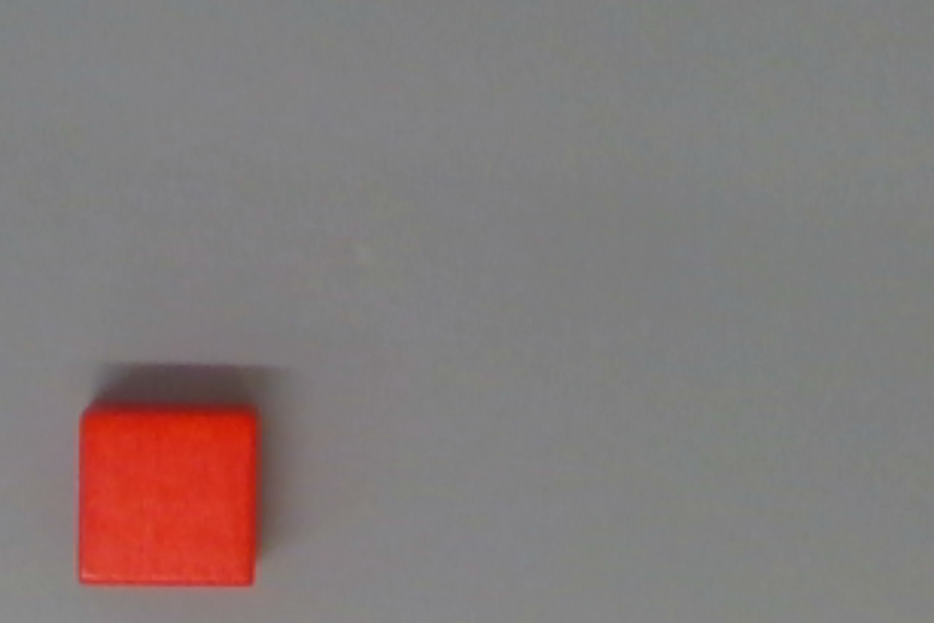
Check whether the width of the small red block at x=165, y=496 is under 3.3 centimetres. (yes/no)
No
Need depth of the small red block at x=165, y=496 from the camera. Report lengths in cm. Say it as you would aloud.
Forty-six centimetres
How far is the grey tray at x=527, y=28 from where the picture was taken, in cm? Say it as you would aloud.
Forty-eight centimetres
